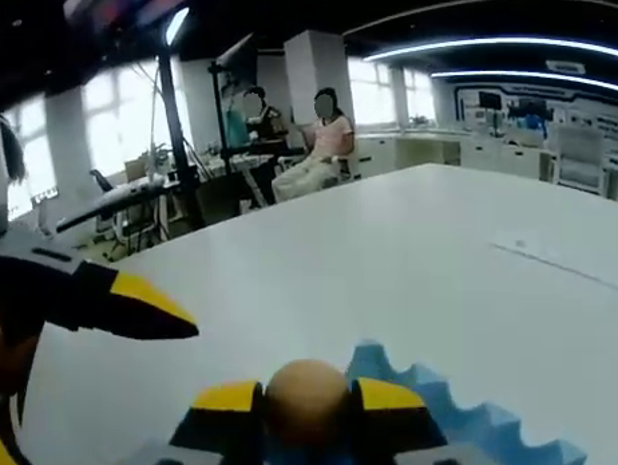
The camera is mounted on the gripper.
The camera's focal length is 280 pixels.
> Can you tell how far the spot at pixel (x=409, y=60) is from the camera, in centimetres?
528.5 cm.
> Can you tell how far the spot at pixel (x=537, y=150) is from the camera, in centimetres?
164.4 cm.
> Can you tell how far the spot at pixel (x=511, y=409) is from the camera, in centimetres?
11.7 cm.
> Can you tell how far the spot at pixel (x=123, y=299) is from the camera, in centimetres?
10.6 cm.
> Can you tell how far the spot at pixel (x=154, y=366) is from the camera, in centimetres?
19.8 cm.
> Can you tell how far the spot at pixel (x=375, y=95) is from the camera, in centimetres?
524.8 cm.
